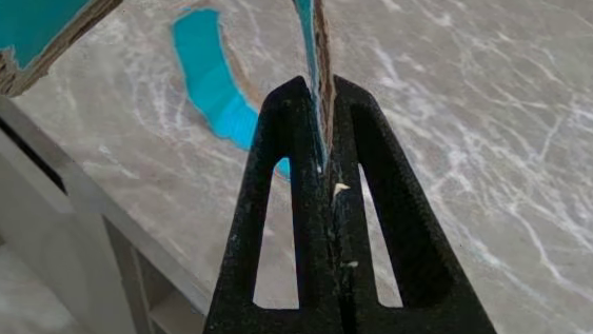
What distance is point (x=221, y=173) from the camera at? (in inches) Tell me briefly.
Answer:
The range from the camera to point (x=221, y=173) is 13.3 inches.
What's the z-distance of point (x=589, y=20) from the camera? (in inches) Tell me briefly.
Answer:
The camera's distance to point (x=589, y=20) comes out to 16.6 inches.
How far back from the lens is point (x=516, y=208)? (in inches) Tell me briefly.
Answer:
Point (x=516, y=208) appears at a camera distance of 13.6 inches.
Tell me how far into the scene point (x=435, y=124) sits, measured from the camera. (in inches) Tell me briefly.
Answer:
The depth at point (x=435, y=124) is 14.4 inches.
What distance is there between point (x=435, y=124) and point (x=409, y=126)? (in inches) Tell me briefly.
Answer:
Between point (x=435, y=124) and point (x=409, y=126), the distance is 0.6 inches.
